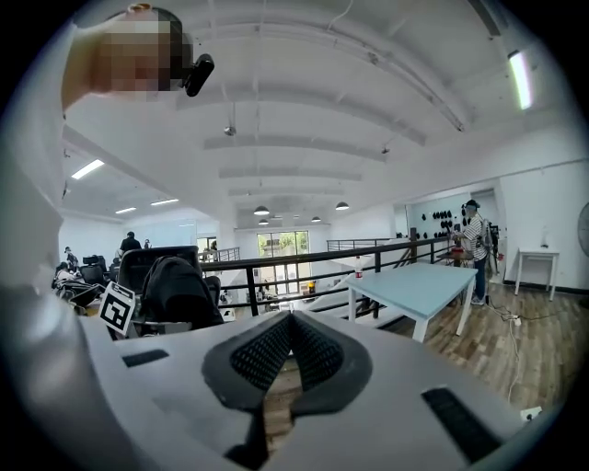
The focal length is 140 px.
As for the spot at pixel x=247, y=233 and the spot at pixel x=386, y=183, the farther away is the spot at pixel x=247, y=233.
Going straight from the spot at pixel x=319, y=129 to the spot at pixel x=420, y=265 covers 3.4 m.
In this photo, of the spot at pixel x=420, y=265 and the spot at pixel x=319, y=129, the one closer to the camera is the spot at pixel x=420, y=265.
